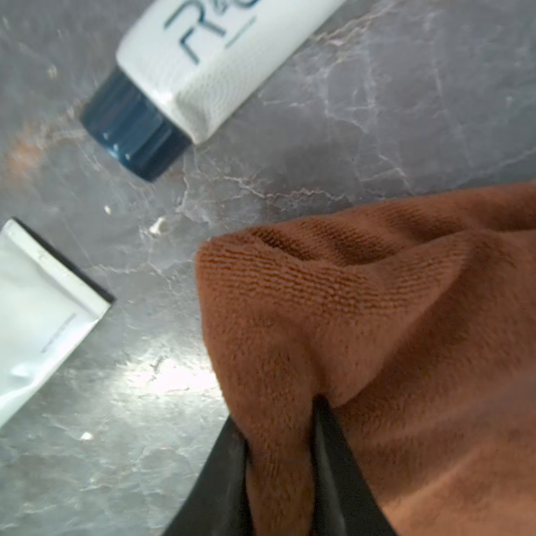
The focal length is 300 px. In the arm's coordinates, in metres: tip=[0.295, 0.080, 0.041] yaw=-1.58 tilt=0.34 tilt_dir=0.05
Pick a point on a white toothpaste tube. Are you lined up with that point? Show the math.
White toothpaste tube: pixel (24, 309)
Spot straight below the gripper: (280, 433)
Offset right in the picture ≈ -0.106 m
Offset up in the picture ≈ 0.027 m
Picture right, in the arm's axes = (cos(yaw), sin(yaw)) = (cos(-1.58), sin(-1.58)) = (-0.009, -1.000)
Picture up, in the arm's axes = (-sin(yaw), cos(yaw)) = (1.000, -0.009)
Move = offset right · picture right + offset up · picture up = -0.106 · (-0.009, -1.000) + 0.027 · (1.000, -0.009) = (0.028, 0.106) m
New position = tip + move = (0.295, 0.080) + (0.028, 0.106) = (0.323, 0.186) m
Length of the move = √(0.028² + 0.106²) = 0.110 m
Lined up (within 0.02 m)? 0.110 ≥ 0.02, so no
